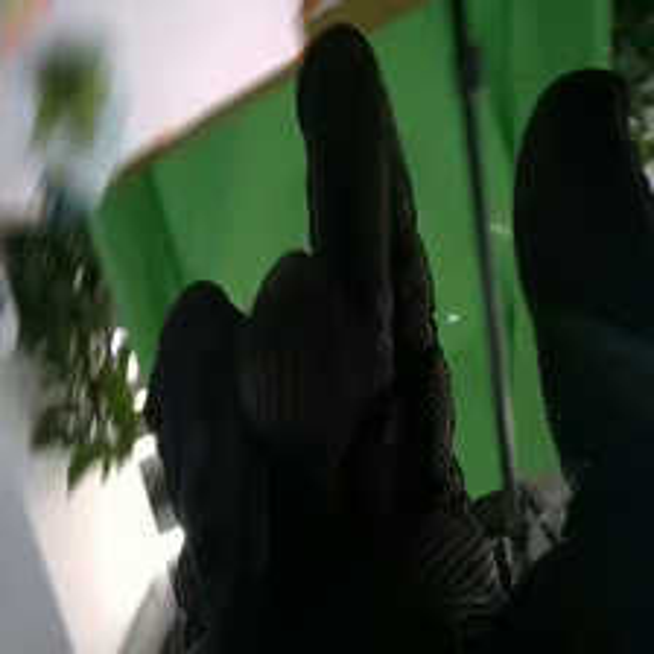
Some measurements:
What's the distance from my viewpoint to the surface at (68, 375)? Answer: 248.2 cm
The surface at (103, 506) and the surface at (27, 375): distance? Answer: 85.9 cm
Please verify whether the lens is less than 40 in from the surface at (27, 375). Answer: no
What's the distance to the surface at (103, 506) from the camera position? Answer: 280.7 cm
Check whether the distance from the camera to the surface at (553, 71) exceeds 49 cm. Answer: yes
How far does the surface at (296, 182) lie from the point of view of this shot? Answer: 124.6 cm
